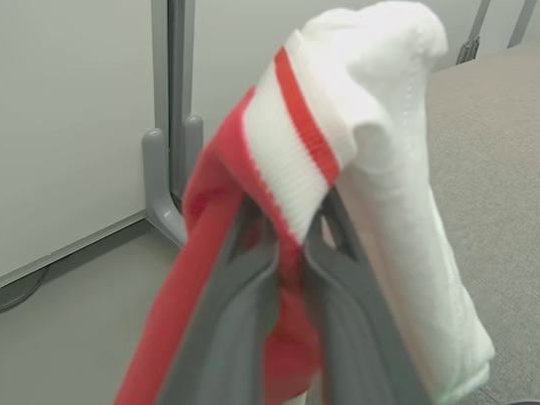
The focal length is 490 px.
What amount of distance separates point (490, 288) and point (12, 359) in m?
0.670

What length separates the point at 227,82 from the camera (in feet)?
2.843

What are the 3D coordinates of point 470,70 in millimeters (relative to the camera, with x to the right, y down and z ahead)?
(374, -244, 862)

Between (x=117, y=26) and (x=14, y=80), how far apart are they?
0.498 feet

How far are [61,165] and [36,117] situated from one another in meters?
0.089

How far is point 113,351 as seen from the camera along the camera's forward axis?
77.3 centimetres

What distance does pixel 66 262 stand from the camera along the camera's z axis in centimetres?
90.1

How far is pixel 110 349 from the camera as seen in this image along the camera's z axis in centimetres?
77.5

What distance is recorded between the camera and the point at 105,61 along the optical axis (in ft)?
2.238

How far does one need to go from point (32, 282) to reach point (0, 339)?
11.0cm

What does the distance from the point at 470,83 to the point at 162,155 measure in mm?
542

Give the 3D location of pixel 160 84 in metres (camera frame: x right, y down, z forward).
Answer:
(-0.174, -0.188, 0.773)

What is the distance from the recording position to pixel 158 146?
834 mm

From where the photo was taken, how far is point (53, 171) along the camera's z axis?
2.370 ft

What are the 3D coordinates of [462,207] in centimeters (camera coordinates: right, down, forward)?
(20.7, 0.6, 51.2)

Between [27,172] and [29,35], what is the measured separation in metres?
0.195

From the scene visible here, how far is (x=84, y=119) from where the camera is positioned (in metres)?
0.712

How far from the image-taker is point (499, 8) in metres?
1.333
